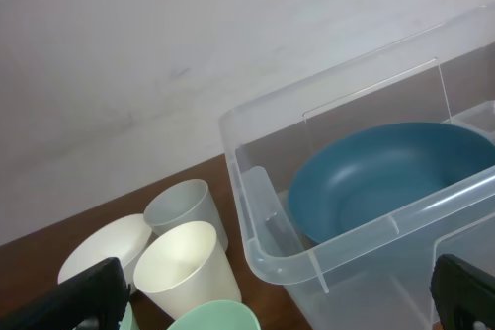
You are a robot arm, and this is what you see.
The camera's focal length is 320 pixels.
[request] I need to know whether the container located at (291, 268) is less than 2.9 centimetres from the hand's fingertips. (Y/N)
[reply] N
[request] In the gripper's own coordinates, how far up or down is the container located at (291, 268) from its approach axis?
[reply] down: 3.8 centimetres
